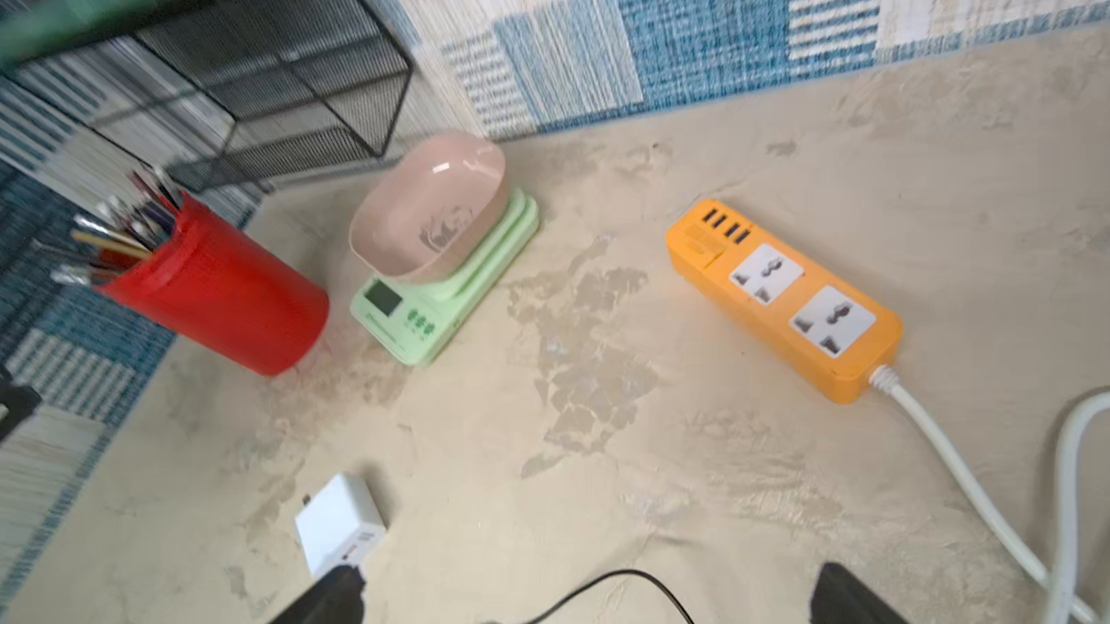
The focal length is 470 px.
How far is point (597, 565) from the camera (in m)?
0.29
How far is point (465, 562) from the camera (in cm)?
32.1
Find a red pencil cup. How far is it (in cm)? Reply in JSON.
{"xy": [211, 286], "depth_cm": 41.3}
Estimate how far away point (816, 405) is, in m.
0.28
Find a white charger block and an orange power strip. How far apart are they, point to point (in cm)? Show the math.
White charger block: at (340, 524), depth ≈ 34.3 cm
Orange power strip: at (818, 321), depth ≈ 27.8 cm
Gap across the image ≈ 34.8 cm
Depth gap = 34.3 - 27.8 = 6.5 cm
Distance = √(gap across the image² + depth gap²) = √(34.8² + 6.5²) = 35.4 cm
